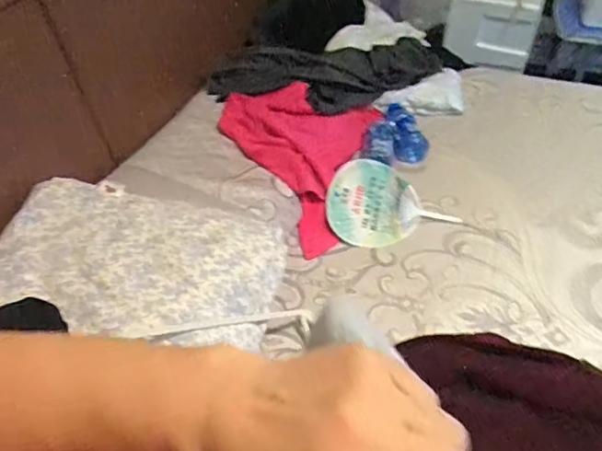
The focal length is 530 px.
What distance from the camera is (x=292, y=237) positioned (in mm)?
1090

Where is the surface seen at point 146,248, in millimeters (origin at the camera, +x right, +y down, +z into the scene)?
(-258, 39, 880)

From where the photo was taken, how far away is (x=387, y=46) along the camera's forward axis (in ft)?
4.905

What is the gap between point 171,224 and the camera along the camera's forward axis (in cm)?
92.4

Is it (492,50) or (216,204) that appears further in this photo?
(492,50)

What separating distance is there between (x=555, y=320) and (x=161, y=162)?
0.826 metres

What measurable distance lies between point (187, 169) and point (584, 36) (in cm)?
173.2

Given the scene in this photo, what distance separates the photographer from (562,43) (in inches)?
79.58

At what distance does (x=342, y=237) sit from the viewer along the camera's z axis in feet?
3.617

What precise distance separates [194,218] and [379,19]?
0.962m

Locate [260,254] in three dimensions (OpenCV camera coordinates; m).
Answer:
(-0.069, 0.050, 0.902)

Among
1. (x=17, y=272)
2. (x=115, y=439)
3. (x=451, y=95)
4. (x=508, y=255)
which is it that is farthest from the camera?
(x=451, y=95)

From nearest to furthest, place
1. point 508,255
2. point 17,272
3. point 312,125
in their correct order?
point 17,272 → point 508,255 → point 312,125

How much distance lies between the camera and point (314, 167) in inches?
47.61

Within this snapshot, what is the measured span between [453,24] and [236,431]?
73.68 inches

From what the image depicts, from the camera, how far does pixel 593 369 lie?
0.802 m

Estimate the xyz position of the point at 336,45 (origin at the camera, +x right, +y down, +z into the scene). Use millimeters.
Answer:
(97, -492, 1439)

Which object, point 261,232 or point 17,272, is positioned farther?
point 261,232

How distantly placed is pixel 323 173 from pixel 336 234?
0.618 ft

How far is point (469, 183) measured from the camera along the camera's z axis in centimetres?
120.5

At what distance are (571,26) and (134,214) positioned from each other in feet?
6.085

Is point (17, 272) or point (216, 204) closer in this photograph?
point (17, 272)

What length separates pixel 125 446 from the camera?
24.7 centimetres
